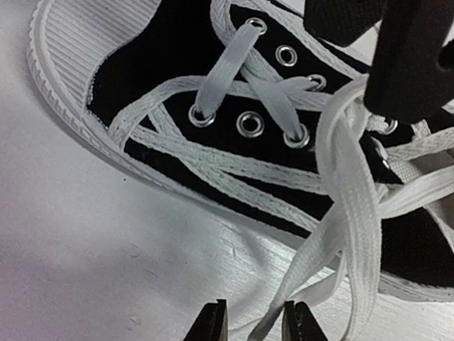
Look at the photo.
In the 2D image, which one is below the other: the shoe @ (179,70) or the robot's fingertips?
the robot's fingertips
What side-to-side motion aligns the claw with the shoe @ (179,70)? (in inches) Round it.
1 in left
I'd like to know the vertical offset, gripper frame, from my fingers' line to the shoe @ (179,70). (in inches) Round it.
2 in up
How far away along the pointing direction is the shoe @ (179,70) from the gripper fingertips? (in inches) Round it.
2 in
